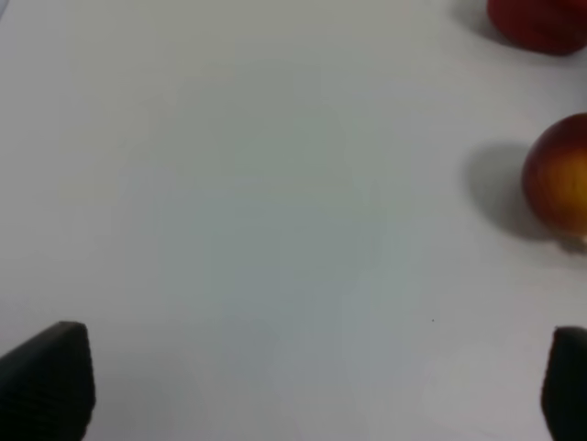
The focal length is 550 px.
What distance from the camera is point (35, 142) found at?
1.409 feet

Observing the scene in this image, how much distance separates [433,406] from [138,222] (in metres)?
0.229

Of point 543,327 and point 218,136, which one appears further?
point 218,136

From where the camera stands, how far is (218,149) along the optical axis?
16.90 inches

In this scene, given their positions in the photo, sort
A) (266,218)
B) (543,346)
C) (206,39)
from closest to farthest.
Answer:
(543,346) < (266,218) < (206,39)

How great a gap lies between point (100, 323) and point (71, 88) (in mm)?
212

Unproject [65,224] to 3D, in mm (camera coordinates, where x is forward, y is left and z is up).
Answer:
(392, 163, 0)

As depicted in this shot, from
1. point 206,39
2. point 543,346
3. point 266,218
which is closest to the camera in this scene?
point 543,346

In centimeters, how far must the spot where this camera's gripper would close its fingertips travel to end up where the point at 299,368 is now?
22.4

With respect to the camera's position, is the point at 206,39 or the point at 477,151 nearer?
the point at 477,151

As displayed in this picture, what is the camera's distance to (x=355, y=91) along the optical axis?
1.520ft

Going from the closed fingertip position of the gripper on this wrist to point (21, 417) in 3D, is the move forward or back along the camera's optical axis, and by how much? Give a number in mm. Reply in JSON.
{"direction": "back", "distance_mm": 26}

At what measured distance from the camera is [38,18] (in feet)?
1.641

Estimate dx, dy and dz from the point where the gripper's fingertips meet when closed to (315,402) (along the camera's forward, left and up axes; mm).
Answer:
(206, -7, -75)

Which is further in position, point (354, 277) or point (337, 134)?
point (337, 134)

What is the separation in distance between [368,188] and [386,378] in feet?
0.461

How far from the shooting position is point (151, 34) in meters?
0.496

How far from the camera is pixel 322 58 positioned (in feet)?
1.587

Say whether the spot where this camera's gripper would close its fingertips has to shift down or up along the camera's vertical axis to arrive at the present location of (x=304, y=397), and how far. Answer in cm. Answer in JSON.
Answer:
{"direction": "down", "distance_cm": 7.2}

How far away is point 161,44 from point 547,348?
0.386 metres

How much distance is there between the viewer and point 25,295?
36.4cm

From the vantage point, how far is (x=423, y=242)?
15.26 inches

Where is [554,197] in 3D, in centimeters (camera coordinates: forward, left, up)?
(35.9, -16.3, 1.7)

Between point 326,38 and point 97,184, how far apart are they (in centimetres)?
23.6

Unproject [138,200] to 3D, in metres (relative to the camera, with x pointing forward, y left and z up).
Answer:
(0.403, 0.116, 0.017)

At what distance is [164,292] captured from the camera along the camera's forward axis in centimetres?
36.6

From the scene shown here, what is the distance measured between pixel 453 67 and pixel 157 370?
341mm
